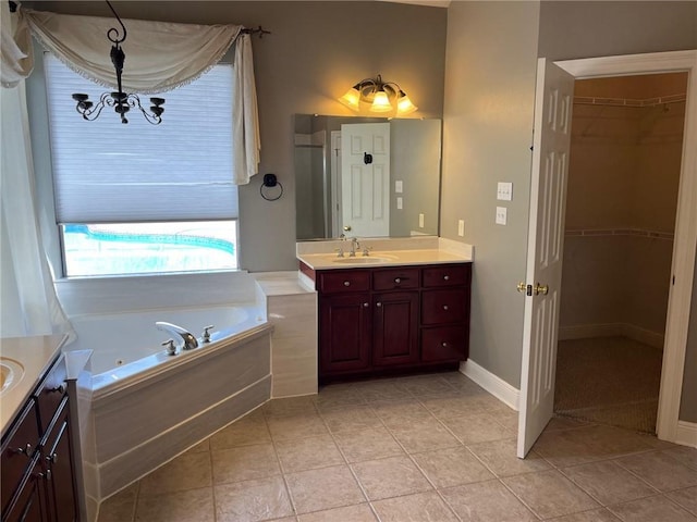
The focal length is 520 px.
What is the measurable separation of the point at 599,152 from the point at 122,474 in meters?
4.23

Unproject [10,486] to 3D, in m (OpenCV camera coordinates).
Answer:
(-0.81, 0.54, 1.26)

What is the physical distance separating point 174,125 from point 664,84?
12.7 feet

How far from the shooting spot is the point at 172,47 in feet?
11.2

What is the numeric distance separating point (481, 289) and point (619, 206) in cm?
183

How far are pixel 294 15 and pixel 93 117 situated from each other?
5.05 ft

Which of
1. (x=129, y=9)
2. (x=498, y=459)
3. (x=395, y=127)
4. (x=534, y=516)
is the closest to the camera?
(x=534, y=516)

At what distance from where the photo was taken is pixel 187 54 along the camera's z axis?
135 inches

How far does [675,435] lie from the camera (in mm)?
2852

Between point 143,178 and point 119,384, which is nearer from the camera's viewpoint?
point 119,384

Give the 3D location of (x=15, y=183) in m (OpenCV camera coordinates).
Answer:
(-1.93, -0.45, 3.05)

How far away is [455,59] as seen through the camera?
3.88 metres

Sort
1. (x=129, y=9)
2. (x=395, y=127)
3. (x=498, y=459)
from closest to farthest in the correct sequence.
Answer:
(x=498, y=459)
(x=129, y=9)
(x=395, y=127)

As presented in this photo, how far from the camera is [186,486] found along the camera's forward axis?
2449 millimetres

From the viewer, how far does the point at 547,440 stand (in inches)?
114

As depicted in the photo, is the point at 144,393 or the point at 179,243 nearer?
the point at 144,393

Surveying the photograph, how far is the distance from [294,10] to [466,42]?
124 cm

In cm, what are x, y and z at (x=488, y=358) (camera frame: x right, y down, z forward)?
(96, 67, 360)

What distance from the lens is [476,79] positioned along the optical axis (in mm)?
3598

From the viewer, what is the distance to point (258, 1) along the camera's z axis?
143 inches

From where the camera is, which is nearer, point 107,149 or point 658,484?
point 658,484

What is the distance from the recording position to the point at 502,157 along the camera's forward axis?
331 centimetres

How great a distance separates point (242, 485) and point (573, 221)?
3478mm
